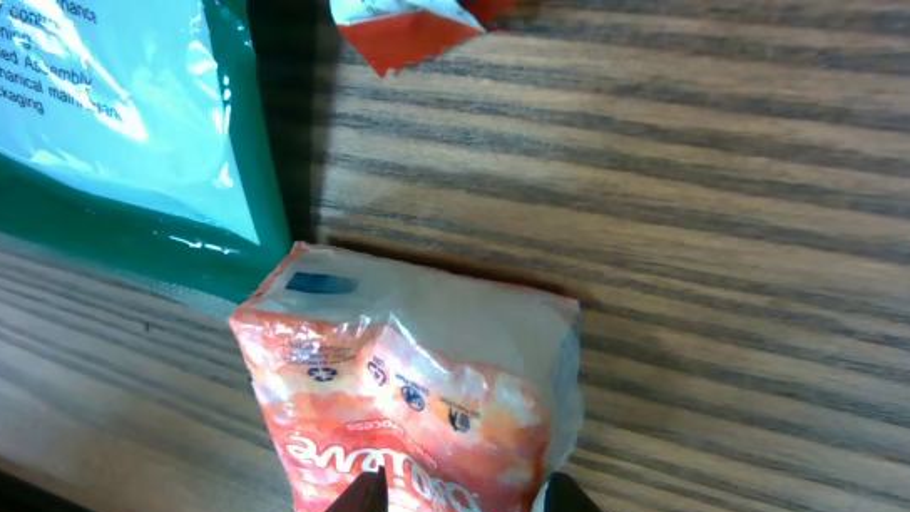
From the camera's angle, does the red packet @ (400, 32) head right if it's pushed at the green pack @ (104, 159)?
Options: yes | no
no
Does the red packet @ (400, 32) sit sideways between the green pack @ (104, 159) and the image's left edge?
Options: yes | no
no
